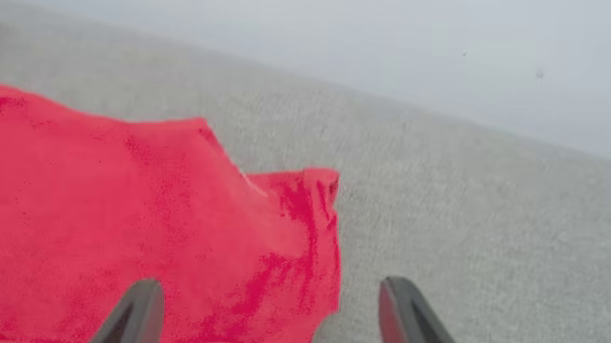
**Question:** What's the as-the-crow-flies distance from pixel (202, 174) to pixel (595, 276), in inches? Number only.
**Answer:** 7.9

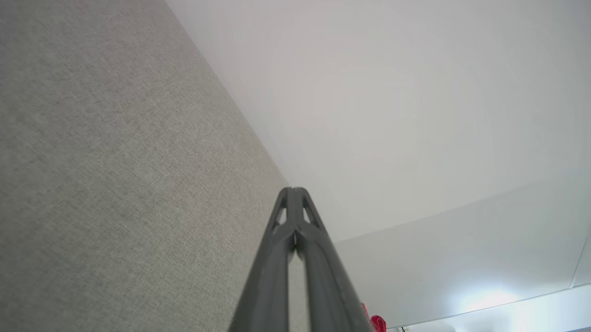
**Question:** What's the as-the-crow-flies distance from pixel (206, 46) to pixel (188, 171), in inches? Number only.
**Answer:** 15.7

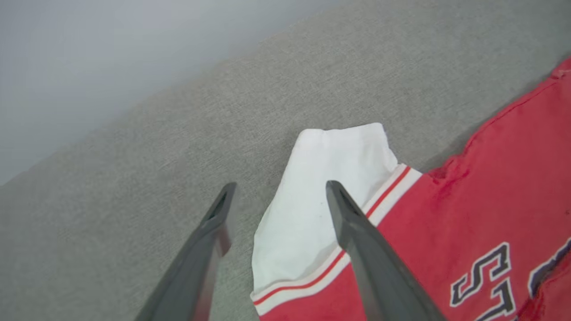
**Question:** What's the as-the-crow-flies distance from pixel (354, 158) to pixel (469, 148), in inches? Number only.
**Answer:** 5.1

